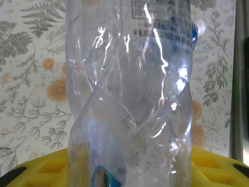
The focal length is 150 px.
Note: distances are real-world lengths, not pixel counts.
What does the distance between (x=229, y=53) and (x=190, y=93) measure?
12.8 cm

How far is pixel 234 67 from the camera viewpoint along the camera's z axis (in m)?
0.264

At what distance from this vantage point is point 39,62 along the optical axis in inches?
9.90

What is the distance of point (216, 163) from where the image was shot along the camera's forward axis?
0.065 m

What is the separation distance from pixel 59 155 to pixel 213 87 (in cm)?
24.6

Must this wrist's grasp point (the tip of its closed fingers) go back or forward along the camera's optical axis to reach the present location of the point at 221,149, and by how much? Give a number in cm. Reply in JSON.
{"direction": "forward", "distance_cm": 10.9}

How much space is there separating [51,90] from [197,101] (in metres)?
0.224

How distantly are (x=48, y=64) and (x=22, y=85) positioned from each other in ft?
0.168

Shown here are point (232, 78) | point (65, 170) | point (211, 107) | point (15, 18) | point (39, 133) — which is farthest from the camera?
point (15, 18)

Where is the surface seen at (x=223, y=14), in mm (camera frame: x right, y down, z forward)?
(208, -169, 320)

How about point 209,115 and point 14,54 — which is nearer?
point 209,115

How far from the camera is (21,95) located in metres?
0.225

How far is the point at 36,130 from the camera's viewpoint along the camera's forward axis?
0.669 feet

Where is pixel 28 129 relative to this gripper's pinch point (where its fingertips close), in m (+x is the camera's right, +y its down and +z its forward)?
(-0.134, 0.015, 0.110)

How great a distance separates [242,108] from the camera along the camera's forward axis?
230mm

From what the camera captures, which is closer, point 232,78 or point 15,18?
point 232,78

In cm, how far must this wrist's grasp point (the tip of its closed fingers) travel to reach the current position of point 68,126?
14.0

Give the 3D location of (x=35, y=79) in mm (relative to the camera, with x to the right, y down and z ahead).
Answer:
(-143, -22, 237)

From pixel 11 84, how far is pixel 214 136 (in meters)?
0.311

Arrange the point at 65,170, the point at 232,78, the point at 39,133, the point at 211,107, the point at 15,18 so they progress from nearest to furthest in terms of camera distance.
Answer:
1. the point at 65,170
2. the point at 39,133
3. the point at 211,107
4. the point at 232,78
5. the point at 15,18

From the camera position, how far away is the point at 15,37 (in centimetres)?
27.2

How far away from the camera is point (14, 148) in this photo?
0.634 feet

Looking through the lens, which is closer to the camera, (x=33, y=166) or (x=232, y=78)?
(x=33, y=166)

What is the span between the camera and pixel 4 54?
0.256 m

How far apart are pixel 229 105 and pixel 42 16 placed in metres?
0.373

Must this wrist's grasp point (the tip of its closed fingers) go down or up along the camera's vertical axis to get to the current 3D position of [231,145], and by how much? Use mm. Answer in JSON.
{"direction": "down", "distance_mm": 37}

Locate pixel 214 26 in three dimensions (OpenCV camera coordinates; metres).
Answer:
(0.180, -0.134, 0.303)
